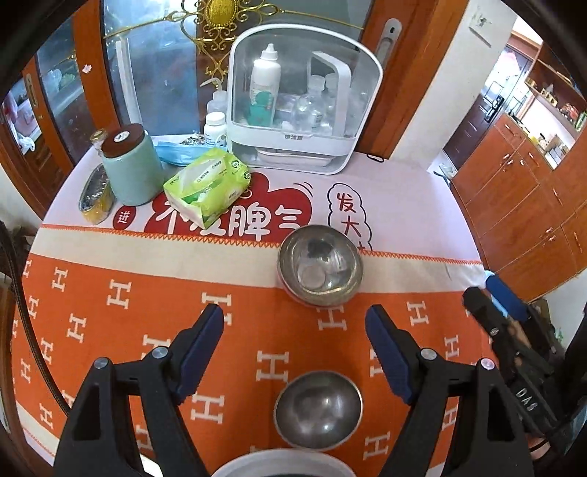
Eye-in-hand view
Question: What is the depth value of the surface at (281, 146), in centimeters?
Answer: about 38.2 cm

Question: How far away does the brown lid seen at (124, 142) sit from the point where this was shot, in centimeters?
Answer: about 26.3 cm

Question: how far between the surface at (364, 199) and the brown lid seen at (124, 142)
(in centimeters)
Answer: about 48.0 cm

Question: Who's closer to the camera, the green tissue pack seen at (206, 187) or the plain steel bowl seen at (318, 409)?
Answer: the plain steel bowl

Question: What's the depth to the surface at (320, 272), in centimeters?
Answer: about 33.0 cm

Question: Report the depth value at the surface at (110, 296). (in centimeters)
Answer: about 27.5 cm

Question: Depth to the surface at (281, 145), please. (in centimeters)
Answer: about 38.0 cm

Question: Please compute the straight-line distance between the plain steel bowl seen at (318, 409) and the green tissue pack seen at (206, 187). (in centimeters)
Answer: about 35.9 cm

